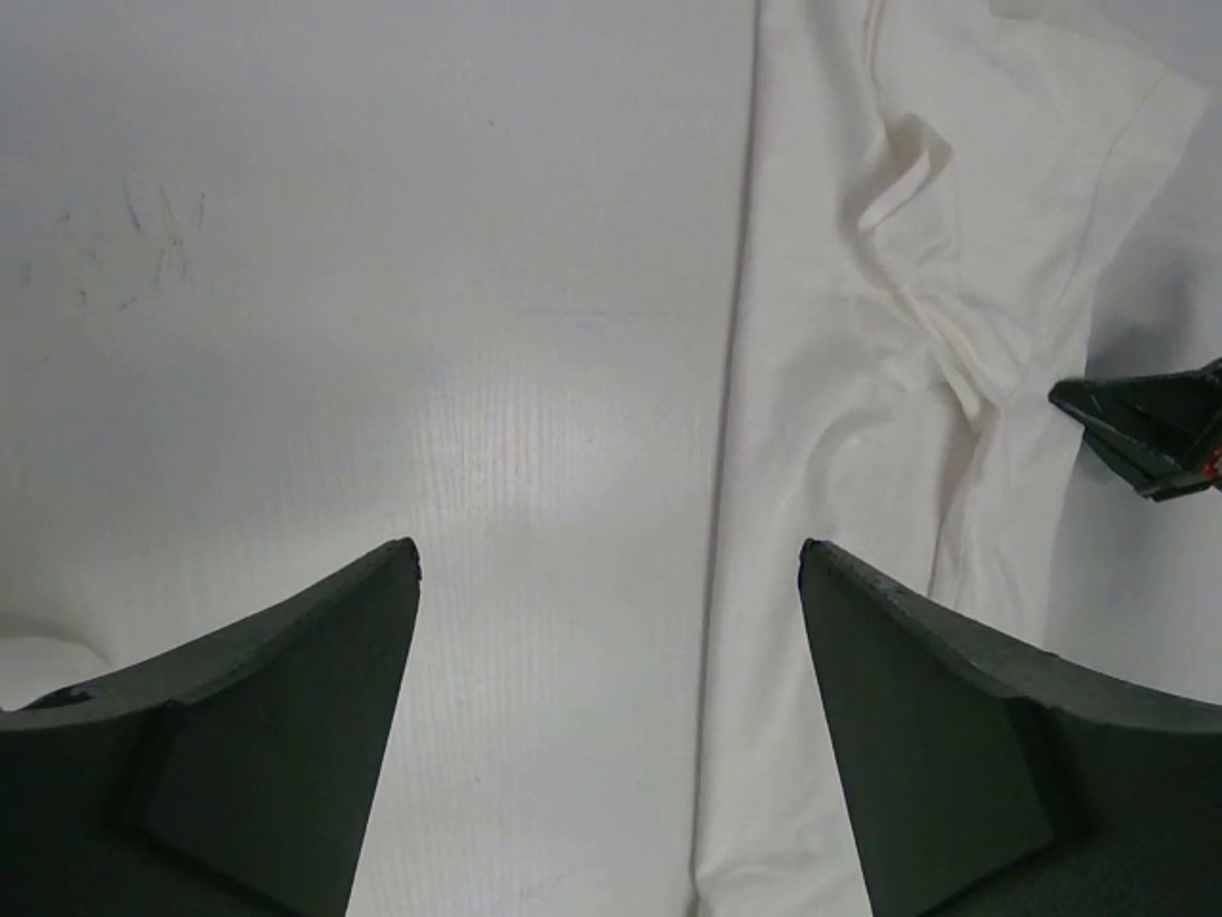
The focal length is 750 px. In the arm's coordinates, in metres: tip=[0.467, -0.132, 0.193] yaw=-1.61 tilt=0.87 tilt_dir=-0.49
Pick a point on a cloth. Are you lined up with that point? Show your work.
Cloth: pixel (961, 153)
Going straight down, the gripper lands at: (415, 466)
Error right in the image ~ 0.296 m
Error up in the image ~ 0.156 m
Image right, in the arm's axes = (cos(yaw), sin(yaw)) = (cos(-1.61), sin(-1.61)) = (-0.039, -0.999)
Image up, in the arm's axes = (-sin(yaw), cos(yaw)) = (0.999, -0.039)
Move = error right * image right + error up * image up = 0.296 * (-0.039, -0.999) + 0.156 * (0.999, -0.039) = (0.144, -0.302) m
Goal = tip + move = (0.467, -0.132) + (0.144, -0.302) = (0.611, -0.434) m
Distance to move = sqrt(0.144**2 + (-0.302)**2) = 0.335 m
Lined up (within 0.02 m)? 0.335 >= 0.02, so no
